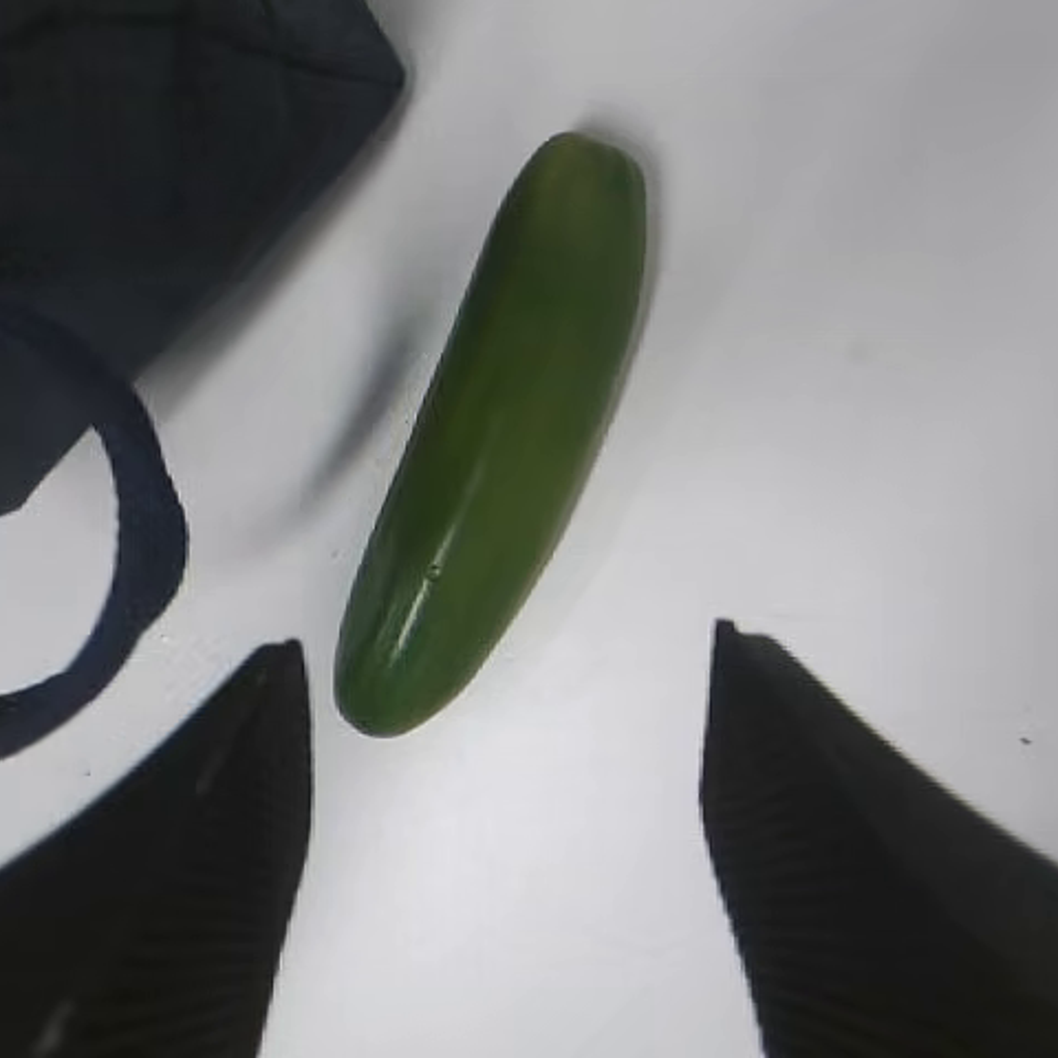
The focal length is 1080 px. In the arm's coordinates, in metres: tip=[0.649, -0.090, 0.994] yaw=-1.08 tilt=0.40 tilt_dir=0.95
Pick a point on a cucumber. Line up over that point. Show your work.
Cucumber: at (510, 424)
Going straight down, the gripper lands at: (617, 526)
Offset right in the image ≈ -0.023 m
Offset up in the image ≈ 0.031 m
Image right, in the arm's axes = (cos(yaw), sin(yaw)) = (cos(-1.08), sin(-1.08)) = (0.471, -0.882)
Image up, in the arm's axes = (-sin(yaw), cos(yaw)) = (0.882, 0.471)
Move = offset right · image right + offset up · image up = -0.023 · (0.471, -0.882) + 0.031 · (0.882, 0.471) = (0.017, 0.035) m
Goal = tip + move = (0.649, -0.090) + (0.017, 0.035) = (0.666, -0.055) m
Distance to move = √(0.017² + 0.035²) = 0.039 m
Lined up before moving (within 0.02 m)? 0.039 ≥ 0.02, so no
